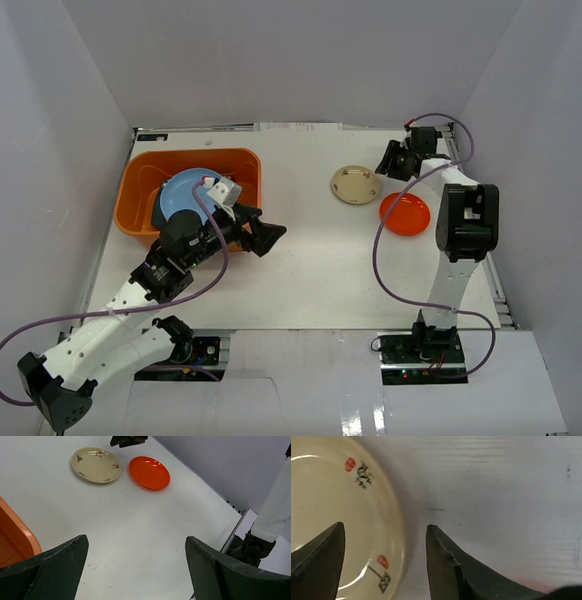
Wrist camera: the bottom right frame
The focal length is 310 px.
Operator: Where does the cream plate near [296, 515] sit, left or right, with respect to the gripper?
Robot: Left.
Operator: How far ahead of the fingertips, along the gripper's axis, is the cream plate near [296, 515]?
Robot: 5cm.
